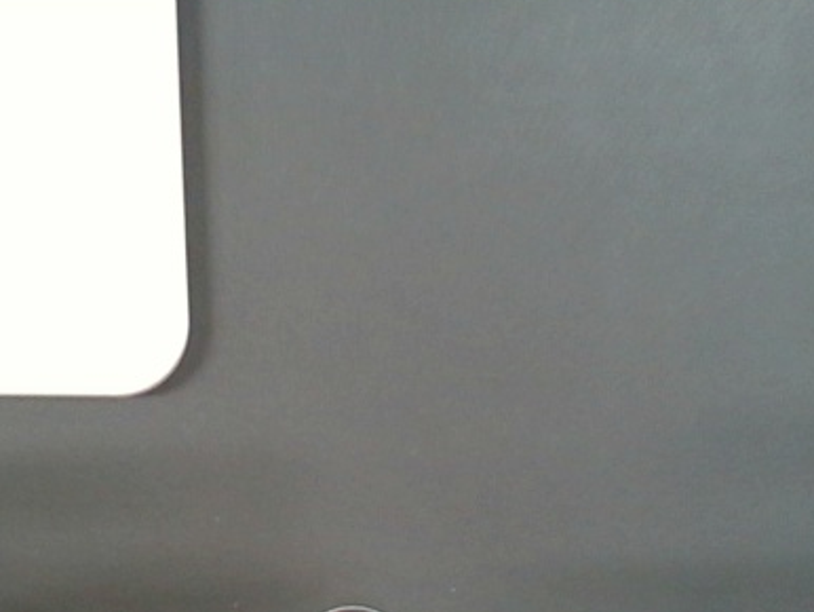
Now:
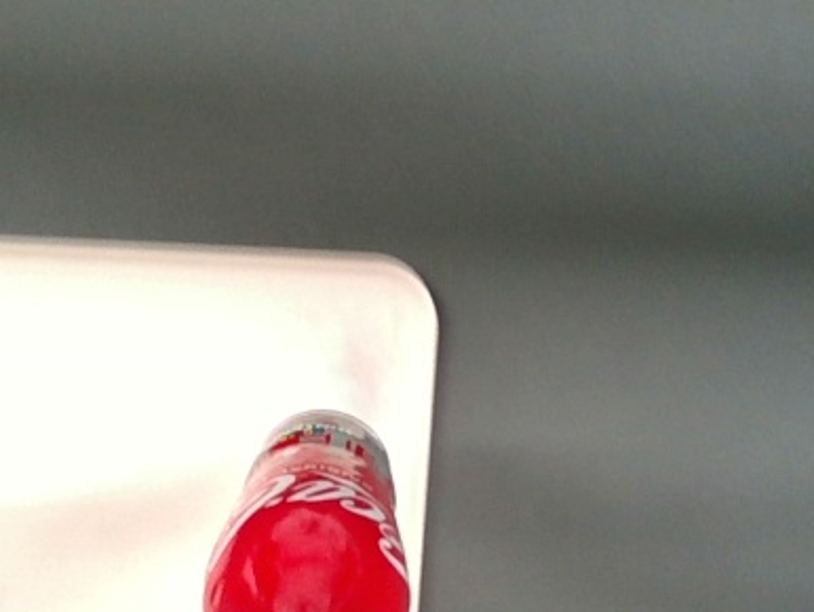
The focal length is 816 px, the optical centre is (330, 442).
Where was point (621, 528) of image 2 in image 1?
[454, 65]
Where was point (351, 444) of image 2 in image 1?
moved
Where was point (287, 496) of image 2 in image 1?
moved
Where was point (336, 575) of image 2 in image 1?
moved
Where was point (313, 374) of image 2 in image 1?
out of view
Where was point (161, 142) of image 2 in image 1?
out of view
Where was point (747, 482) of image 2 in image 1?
out of view
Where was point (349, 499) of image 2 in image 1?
moved
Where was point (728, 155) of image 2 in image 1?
out of view
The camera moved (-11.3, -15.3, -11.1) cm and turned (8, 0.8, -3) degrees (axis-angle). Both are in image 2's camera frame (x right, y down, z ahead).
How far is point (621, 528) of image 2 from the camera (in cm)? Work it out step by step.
Same point in image 1: (454, 65)
Lens distortion: small
Without the rotation = (454, 65) rotated by (-8, -0.8, 3) degrees = (452, 202)
Disparity in y = 202 - 528 = -326 px
Pixels from centre = 202 - 442 = -240 px
Depth = (focal length * move down - pixels from centre * move ahead) / disparity = (816 * (-15.3) - (-240) * (-11.1)) / (-326) = (-12484.8 - 2664) / (-326) = -15148.8 / (-326) = 46.5 cm
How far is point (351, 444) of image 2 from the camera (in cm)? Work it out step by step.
Same point in image 1: it moved, so can't triangulate
Depth by eye ~ 25.5 cm
